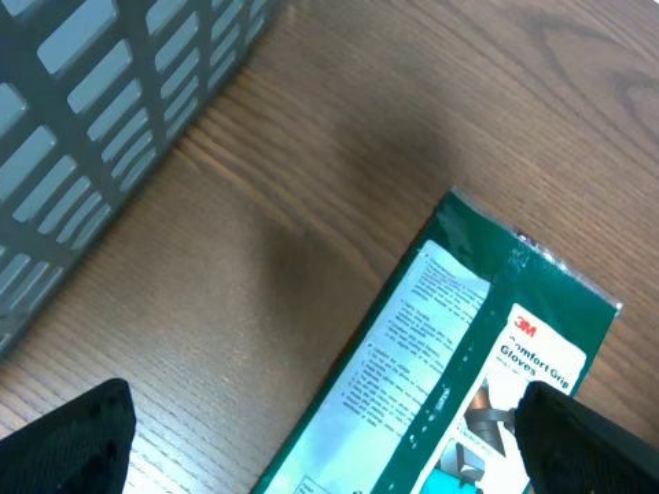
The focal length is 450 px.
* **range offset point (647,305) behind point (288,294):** 4.6 cm.
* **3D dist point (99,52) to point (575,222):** 31.6 cm.
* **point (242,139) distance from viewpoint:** 29.1 cm.
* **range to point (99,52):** 12.7 cm.
